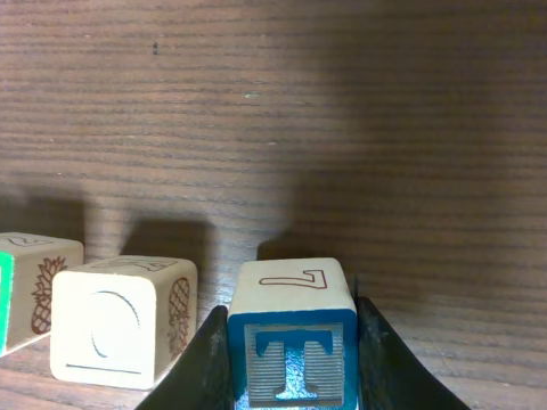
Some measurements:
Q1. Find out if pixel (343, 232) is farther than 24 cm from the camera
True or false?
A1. false

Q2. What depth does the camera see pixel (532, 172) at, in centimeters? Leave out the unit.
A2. 10.8

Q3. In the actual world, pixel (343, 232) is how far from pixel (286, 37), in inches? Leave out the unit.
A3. 2.6

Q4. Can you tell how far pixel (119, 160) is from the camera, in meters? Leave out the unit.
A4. 0.130

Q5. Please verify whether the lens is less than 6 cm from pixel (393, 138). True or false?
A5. false

